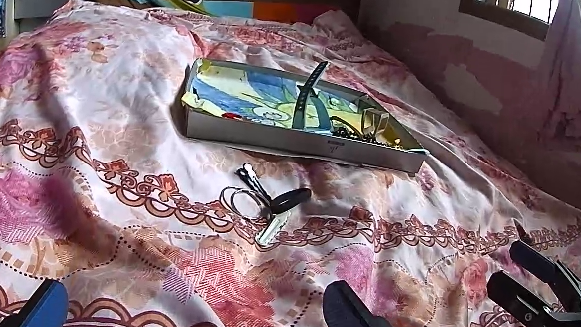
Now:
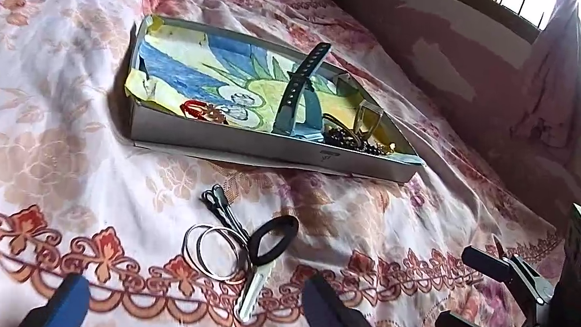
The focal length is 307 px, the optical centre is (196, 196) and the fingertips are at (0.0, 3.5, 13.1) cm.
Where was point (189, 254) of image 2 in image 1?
[225, 201]
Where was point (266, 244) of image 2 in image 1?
[283, 201]
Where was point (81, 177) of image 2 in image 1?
[152, 145]
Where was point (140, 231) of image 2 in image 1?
[190, 180]
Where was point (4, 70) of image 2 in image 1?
[95, 90]
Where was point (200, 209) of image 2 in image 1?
[235, 178]
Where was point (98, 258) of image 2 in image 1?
[161, 188]
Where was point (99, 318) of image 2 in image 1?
[158, 219]
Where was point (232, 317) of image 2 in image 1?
[254, 240]
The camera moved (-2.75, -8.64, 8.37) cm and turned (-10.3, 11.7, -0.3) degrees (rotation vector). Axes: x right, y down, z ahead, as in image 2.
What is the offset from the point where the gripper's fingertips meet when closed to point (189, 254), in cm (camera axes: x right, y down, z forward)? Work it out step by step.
In image 1: (225, 201)
Lens distortion: small
Corrected for the turn = (225, 201) rotated by (10.3, -11.7, 0.3) degrees = (162, 145)
Disparity in y = 145 − 254 = -109 px
Pixels from centre = 145 − 196 = -51 px
Depth = (focal length × move down − pixels from centre × move ahead) ÷ disparity = (307 × (-8.64) − (-51) × 8.37) ÷ (-109) = (-2652.48 − (-426.87)) ÷ (-109) = -2225.61 ÷ (-109) = 20.4 cm
Right of the camera = (x − centre x) × depth ÷ focal length = (189 − 196) × 20.4 ÷ 307 = -0.5 cm
Down from the camera = (y − centre y) × depth ÷ focal length = (254 − 196) × 20.4 ÷ 307 = 3.9 cm
Offset = (right, down, depth) − fingertips = (-0.5, 3.9, 20.4) − (0.0, 3.5, 13.1) = (-0.5, 0.4, 7.3) cm
Between the fingers? no
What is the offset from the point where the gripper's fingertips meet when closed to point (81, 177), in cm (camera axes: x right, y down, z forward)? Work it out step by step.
In image 1: (152, 145)
Lens distortion: small
Corrected for the turn = (152, 145) rotated by (10.3, -11.7, 0.3) degrees = (81, 81)
Disparity in y = 81 − 177 = -96 px
Pixels from centre = 81 − 196 = -115 px
Depth = (focal length × move down − pixels from centre × move ahead) ÷ disparity = (307 × (-8.64) − (-115) × 8.37) ÷ (-96) = (-2652.48 − (-962.55)) ÷ (-96) = -1689.93 ÷ (-96) = 17.6 cm
Right of the camera ≈ -6.9 cm
Down from the camera ≈ -1.1 cm
Offset = (right, down, depth) − fingertips = (-6.9, -1.1, 17.6) − (0.0, 3.5, 13.1) = (-6.9, -4.6, 4.5) cm
Between the fingers? no
